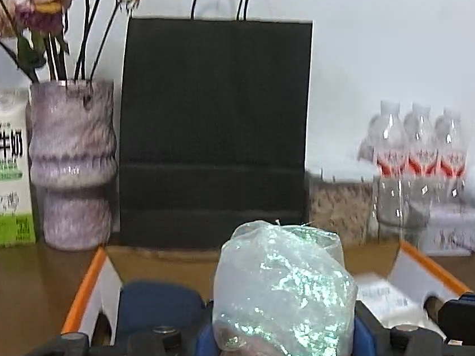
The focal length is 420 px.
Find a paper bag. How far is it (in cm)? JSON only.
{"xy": [215, 123], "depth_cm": 54.5}
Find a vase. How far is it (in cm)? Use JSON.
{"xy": [71, 161], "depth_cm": 50.7}
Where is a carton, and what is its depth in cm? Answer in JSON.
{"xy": [6, 169], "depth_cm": 51.4}
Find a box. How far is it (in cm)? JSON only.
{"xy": [83, 308], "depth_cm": 28.8}
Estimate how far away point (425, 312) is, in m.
0.38
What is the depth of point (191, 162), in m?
0.55
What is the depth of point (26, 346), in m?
0.33
